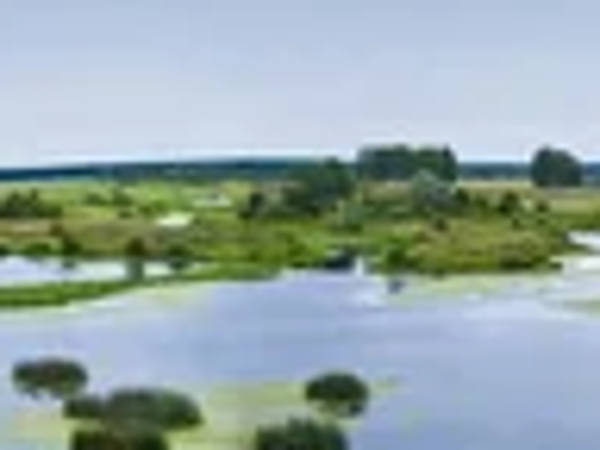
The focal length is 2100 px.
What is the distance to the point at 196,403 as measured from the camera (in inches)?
2570

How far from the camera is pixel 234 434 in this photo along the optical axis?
5793 cm

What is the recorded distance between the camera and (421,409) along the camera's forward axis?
208 feet

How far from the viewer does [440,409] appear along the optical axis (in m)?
63.4

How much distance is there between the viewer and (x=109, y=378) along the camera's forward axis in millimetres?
73219

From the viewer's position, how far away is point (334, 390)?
65.9 metres
